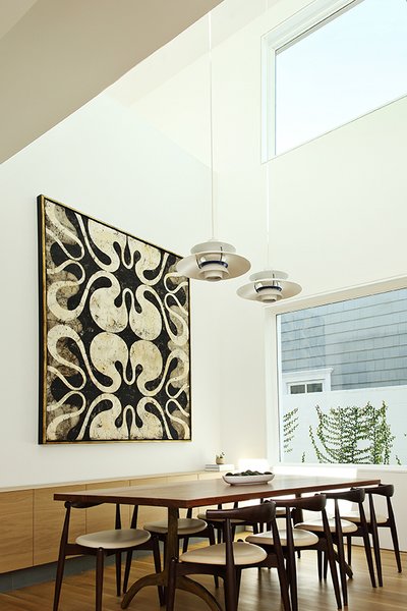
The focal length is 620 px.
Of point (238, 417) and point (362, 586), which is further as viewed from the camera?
point (238, 417)

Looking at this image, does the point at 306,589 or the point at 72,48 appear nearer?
the point at 72,48

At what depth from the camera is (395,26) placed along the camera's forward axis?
623 cm

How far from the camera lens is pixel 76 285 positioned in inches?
205

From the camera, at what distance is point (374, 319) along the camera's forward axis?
5992 mm

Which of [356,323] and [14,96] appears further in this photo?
[356,323]

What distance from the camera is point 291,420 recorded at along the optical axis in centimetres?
651

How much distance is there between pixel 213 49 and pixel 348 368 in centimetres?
427

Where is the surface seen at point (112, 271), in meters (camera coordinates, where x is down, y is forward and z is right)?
(-0.31, 5.61, -0.82)

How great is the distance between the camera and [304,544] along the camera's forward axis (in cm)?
351

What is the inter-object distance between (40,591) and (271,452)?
3018 mm

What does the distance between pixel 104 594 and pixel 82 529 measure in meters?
0.73

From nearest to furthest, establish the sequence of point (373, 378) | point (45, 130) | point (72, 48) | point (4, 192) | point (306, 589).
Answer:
1. point (72, 48)
2. point (45, 130)
3. point (306, 589)
4. point (4, 192)
5. point (373, 378)

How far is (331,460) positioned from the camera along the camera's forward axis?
6.08 m

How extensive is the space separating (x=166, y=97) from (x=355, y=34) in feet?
8.30

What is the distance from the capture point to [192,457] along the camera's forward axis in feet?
21.1

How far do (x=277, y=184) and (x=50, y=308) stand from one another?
3052 millimetres

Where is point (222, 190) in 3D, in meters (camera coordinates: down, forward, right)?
(-1.36, 7.36, 0.22)

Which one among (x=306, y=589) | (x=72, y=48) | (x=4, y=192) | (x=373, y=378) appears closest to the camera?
(x=72, y=48)

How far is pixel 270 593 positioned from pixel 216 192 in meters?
4.69

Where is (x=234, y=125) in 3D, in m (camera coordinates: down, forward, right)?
(-2.14, 7.40, 0.37)

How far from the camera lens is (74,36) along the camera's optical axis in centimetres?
245

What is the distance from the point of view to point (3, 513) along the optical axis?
405 cm
